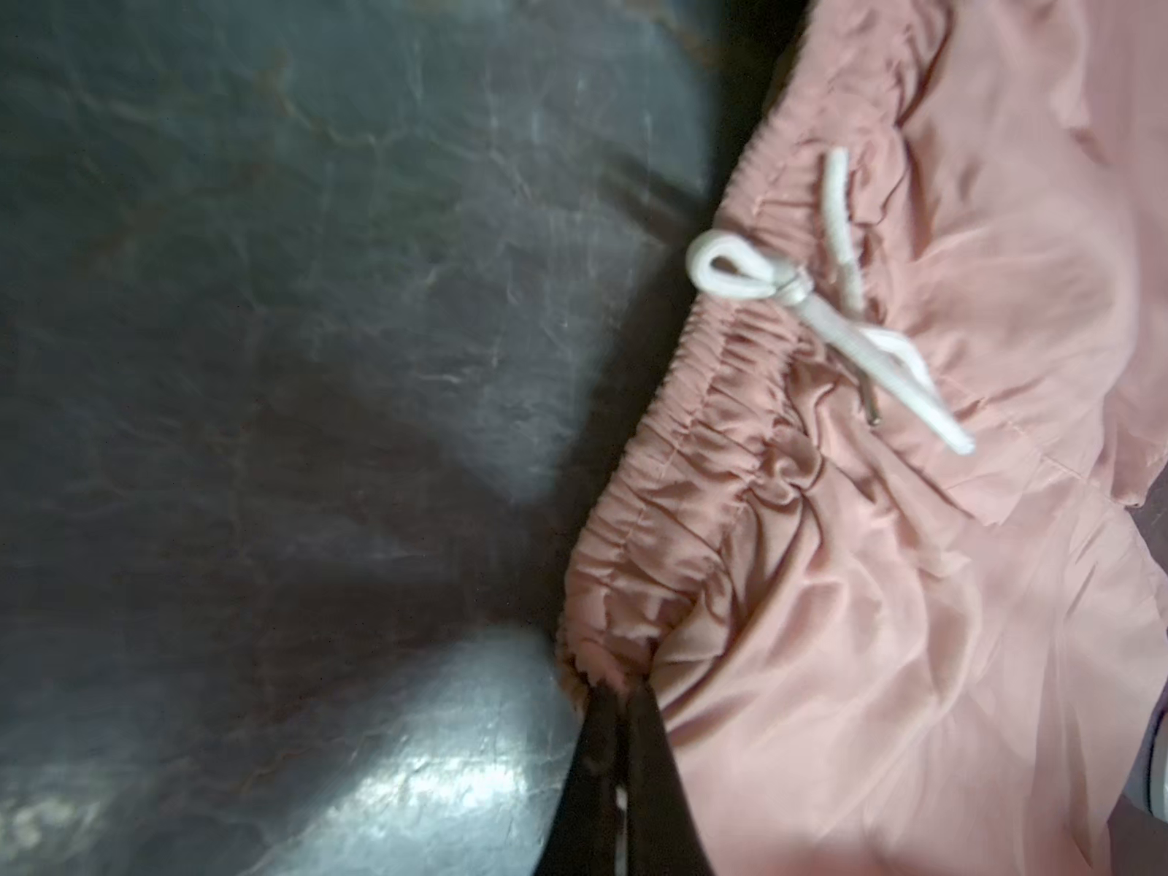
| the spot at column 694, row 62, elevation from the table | 0.0 centimeters |
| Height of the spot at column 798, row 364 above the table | 2.0 centimeters |
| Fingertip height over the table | 3.0 centimeters |
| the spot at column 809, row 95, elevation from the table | 2.4 centimeters |
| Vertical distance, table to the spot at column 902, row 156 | 3.2 centimeters |
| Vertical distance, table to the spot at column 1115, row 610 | 2.2 centimeters |
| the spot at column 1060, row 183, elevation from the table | 5.2 centimeters |
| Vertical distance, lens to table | 10.8 centimeters |
